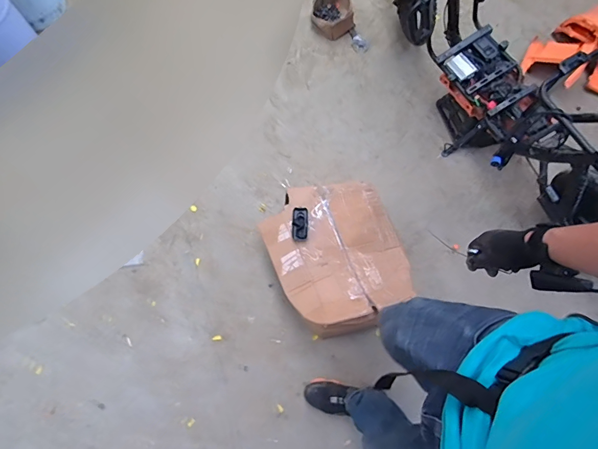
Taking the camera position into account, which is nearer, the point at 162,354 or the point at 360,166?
the point at 162,354

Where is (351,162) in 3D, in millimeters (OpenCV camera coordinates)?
(218, -258, 1500)

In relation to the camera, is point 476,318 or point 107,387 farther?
point 107,387

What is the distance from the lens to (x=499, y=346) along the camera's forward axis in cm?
45.0

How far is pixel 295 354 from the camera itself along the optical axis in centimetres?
126.0

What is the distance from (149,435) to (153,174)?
0.974 meters

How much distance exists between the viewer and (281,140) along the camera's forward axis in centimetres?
151.4

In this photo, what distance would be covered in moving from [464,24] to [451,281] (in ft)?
3.959

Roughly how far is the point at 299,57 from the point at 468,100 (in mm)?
758

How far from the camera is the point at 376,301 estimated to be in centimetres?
108.5

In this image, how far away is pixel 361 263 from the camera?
1.141 metres

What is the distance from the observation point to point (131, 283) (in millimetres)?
1335

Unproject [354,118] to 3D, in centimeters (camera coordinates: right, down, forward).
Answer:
(24.6, -46.5, 159.0)

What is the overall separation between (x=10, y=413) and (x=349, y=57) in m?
1.904

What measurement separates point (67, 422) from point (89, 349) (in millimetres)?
229

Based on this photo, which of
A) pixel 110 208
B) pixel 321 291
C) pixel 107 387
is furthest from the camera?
pixel 110 208

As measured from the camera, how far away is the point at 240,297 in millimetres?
1322

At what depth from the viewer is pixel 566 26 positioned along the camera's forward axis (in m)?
1.685

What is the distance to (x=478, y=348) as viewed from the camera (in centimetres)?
46.9

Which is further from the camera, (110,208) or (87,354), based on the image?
(110,208)

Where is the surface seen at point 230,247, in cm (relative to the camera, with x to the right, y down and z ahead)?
(-26.2, 8.7, 138.6)

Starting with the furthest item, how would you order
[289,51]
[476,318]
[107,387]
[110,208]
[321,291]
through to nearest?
1. [289,51]
2. [110,208]
3. [107,387]
4. [321,291]
5. [476,318]

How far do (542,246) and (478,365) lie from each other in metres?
0.190
